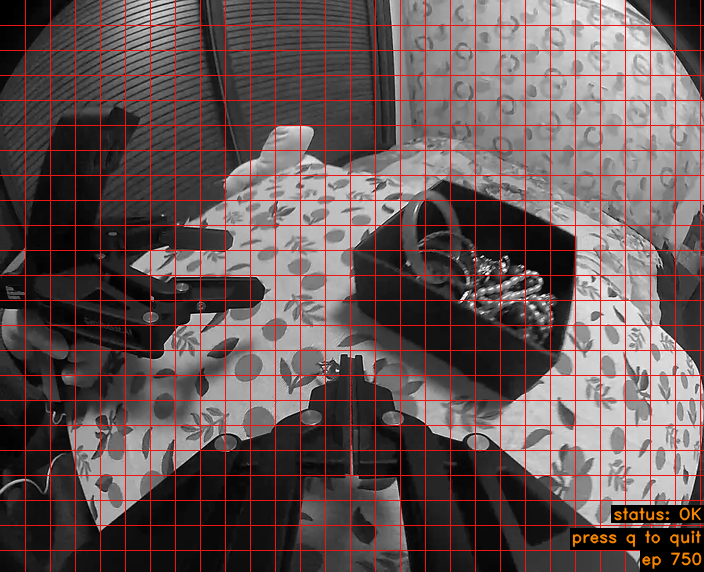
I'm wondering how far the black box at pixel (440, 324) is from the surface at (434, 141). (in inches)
50.4
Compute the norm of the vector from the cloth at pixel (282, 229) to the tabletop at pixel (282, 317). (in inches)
4.7
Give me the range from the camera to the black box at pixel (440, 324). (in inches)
5.6
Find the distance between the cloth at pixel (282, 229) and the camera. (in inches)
11.0
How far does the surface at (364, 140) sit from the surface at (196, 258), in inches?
42.6
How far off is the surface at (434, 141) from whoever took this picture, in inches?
43.6
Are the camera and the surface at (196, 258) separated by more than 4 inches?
yes
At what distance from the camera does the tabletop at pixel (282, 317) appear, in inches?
7.8
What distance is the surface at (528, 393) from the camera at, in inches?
5.5
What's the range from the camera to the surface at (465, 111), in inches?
59.2
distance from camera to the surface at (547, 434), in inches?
4.7
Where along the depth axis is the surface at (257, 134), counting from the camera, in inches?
28.0
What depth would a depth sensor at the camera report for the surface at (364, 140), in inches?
42.7
